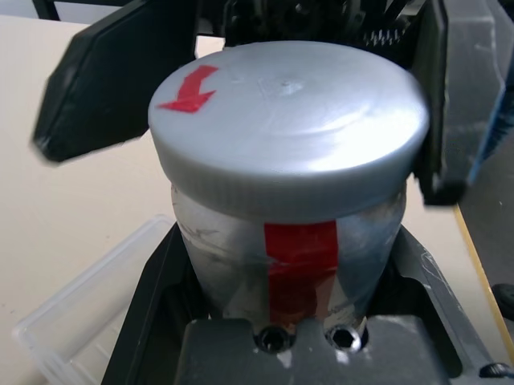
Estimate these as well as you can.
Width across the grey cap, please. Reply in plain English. From the image, the width of the grey cap is estimated at 5.3 cm.
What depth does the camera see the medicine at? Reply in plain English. From the viewpoint of this photo, the medicine is 5.6 cm away.
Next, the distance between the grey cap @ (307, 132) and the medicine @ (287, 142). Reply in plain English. The 3D distance between the grey cap @ (307, 132) and the medicine @ (287, 142) comes to 0.4 cm.
